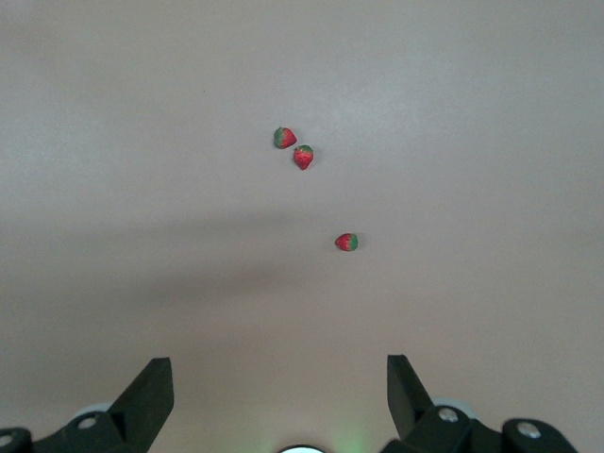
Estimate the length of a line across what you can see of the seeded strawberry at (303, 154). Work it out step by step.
Actual size: about 3.8 cm
Edge pixels: (303, 145), (303, 169)
Size in the image = 169 - 145 = 24 px
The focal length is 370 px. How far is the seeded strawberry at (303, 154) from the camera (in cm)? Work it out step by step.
Distance = focal length * actual size / size in the image = 370 * 3.8 / 24 = 58.6 cm
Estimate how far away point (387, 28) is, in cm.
56.3
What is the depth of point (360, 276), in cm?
64.4
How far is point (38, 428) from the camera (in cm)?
70.3
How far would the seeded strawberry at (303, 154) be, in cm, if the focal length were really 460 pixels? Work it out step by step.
Distance = focal length * actual size / size in the image = 460 * 3.8 / 24 = 72.8 cm
